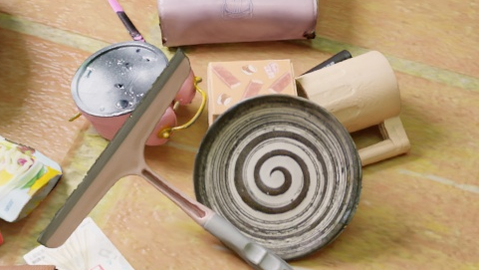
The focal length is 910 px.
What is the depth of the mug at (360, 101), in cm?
104.6
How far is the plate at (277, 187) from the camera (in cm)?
97.0
